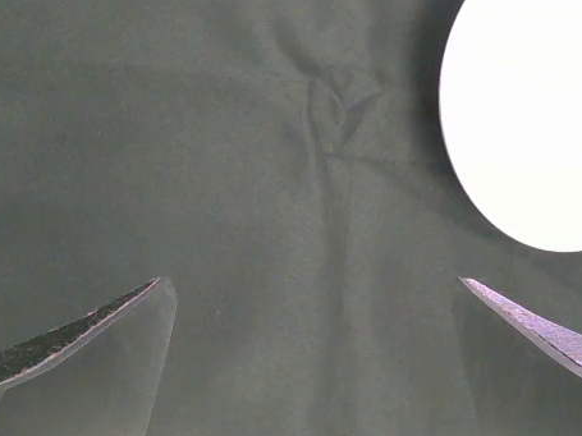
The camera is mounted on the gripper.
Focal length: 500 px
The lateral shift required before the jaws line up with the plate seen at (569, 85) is 0.175 meters to the right.
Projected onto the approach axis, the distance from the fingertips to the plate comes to 0.213 meters.
